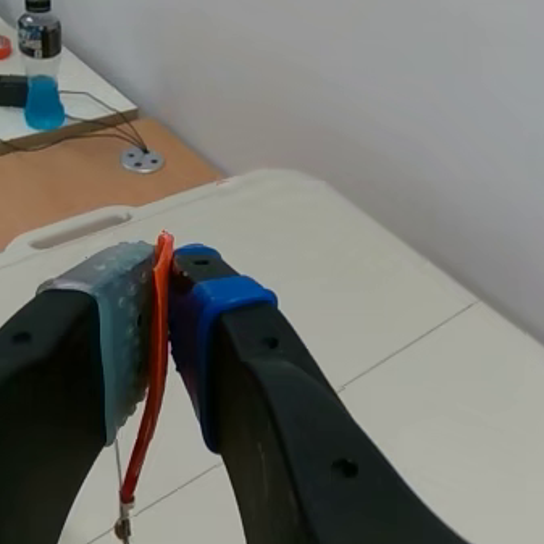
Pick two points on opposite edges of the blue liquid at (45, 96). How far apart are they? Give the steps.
True size: about 9.0 cm
Edges: (45, 76), (45, 129)
Size in the image = 129 - 76 = 53 px
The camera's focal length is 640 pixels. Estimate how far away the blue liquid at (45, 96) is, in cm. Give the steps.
Distance from the camera = focal length * true size / size in the image = 640 * 9.0 / 53 = 108.7 cm
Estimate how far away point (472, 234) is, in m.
0.73
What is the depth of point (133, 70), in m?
1.18
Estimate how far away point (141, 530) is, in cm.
40.1
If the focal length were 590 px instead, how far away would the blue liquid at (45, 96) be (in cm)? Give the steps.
Distance from the camera = focal length * true size / size in the image = 590 * 9.0 / 53 = 100.2 cm
